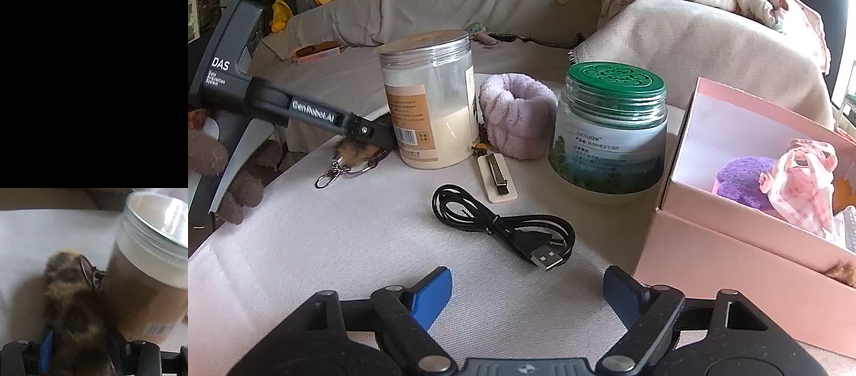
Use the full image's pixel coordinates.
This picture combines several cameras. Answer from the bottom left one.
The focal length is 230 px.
How much farther into the scene does point (23, 234) lie than the brown furry keychain at pixel (76, 320)? Measure in inches. Answer in a sentence.
Answer: Point (23, 234) sits deeper in the scene than the brown furry keychain at pixel (76, 320), by 4.6 inches.
Say how far point (156, 293) is from point (29, 219). Measure in inches. Tell me briefly.
Answer: The distance from point (156, 293) to point (29, 219) is 8.3 inches.
What distance separates point (126, 261) from the camera? Measure in inches. Tell me briefly.
Answer: The camera's distance to point (126, 261) comes out to 5.2 inches.
What distance separates point (174, 299) from the camera? Measure in inches. Tell me briefly.
Answer: The picture puts point (174, 299) at a depth of 5.1 inches.
